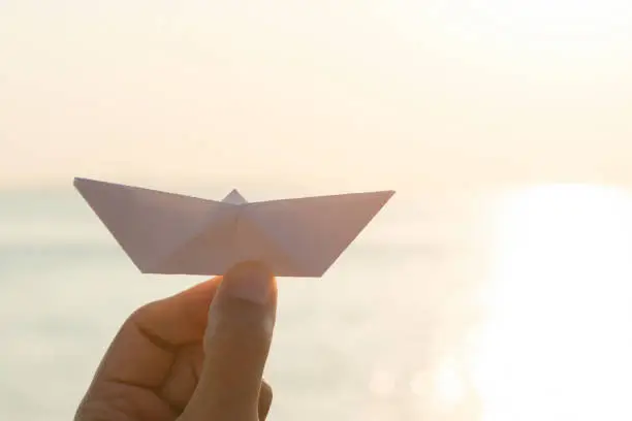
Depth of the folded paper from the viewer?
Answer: That's 0.466 m.
